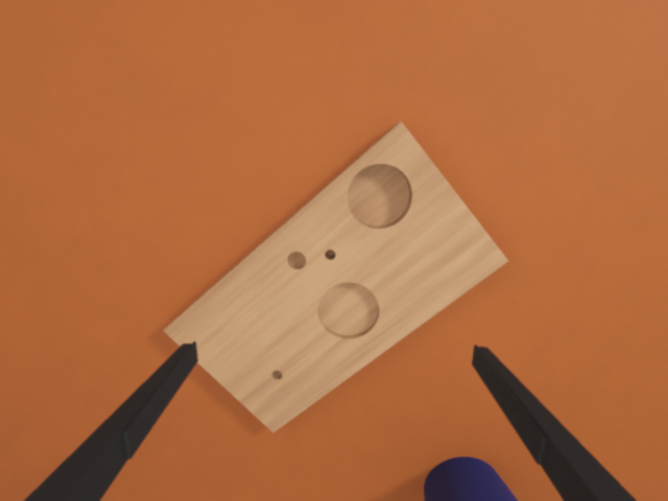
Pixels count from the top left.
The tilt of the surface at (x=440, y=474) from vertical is 11 degrees.
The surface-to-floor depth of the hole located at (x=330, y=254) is 1 centimeter.
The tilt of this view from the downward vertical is 15 degrees.
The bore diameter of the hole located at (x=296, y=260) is 1 centimeter.
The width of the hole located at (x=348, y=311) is 4 centimeters.
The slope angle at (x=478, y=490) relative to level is 80 degrees.
